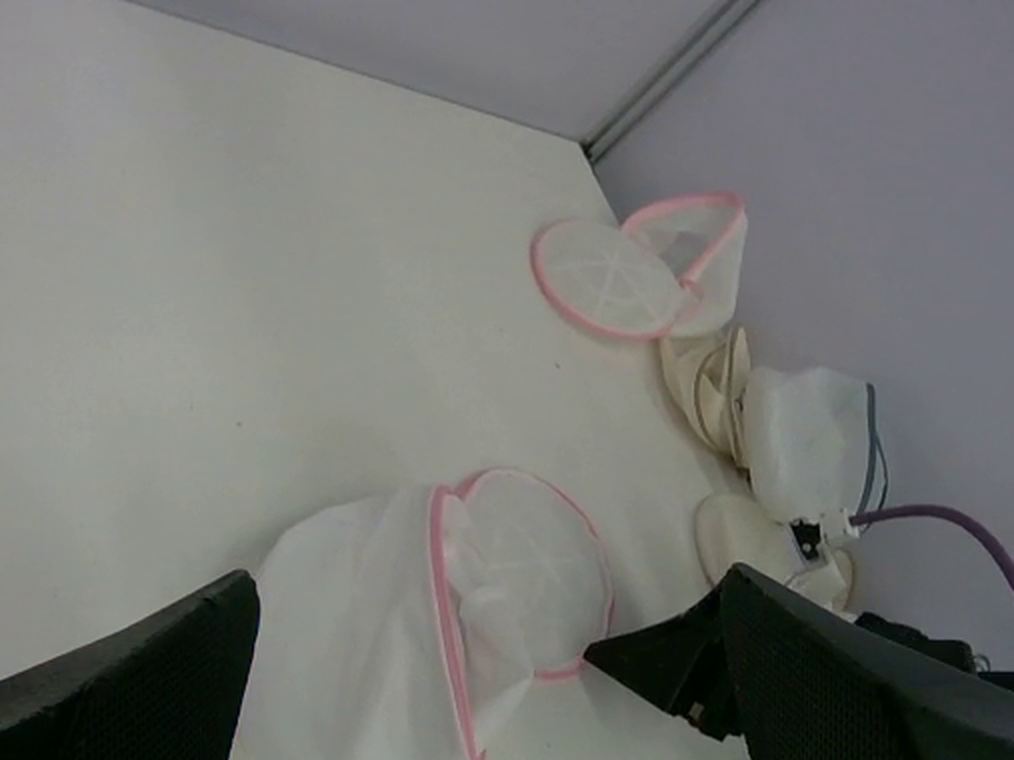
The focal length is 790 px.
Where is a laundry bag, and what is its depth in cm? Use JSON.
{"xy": [421, 605], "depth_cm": 38.9}
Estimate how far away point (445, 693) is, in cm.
36.2
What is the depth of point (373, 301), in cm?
59.5
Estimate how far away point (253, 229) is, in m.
0.55
